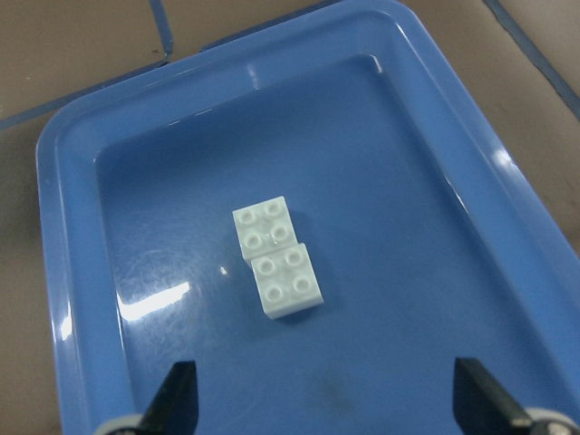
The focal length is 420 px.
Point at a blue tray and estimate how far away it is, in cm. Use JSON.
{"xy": [335, 109], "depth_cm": 29.1}
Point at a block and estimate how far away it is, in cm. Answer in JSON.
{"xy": [288, 290], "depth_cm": 22.3}
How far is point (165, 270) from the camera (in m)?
0.262
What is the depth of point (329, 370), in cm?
22.6
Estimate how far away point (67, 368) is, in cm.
22.0
